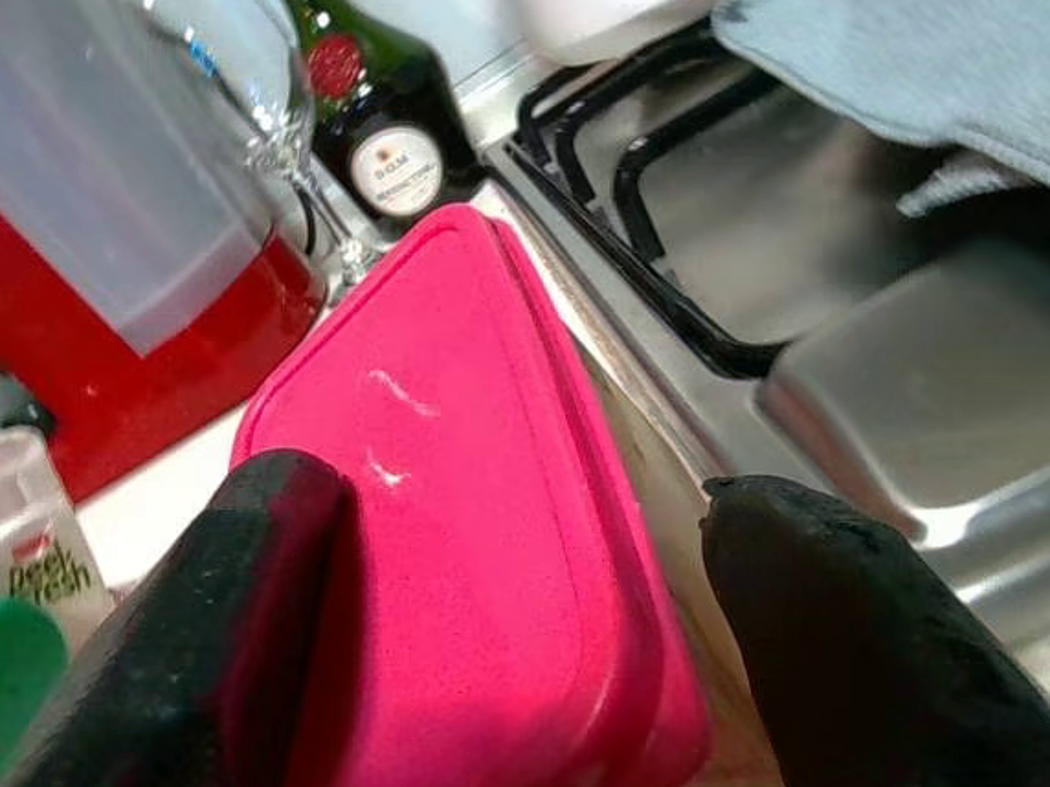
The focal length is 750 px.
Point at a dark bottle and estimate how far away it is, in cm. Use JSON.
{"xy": [390, 136], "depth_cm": 44.4}
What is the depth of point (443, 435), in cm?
10.4
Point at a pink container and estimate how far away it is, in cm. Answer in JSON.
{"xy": [503, 703], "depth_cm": 7.6}
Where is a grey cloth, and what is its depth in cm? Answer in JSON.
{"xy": [933, 66], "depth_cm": 16.3}
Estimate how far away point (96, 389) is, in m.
0.397
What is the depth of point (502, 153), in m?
0.478
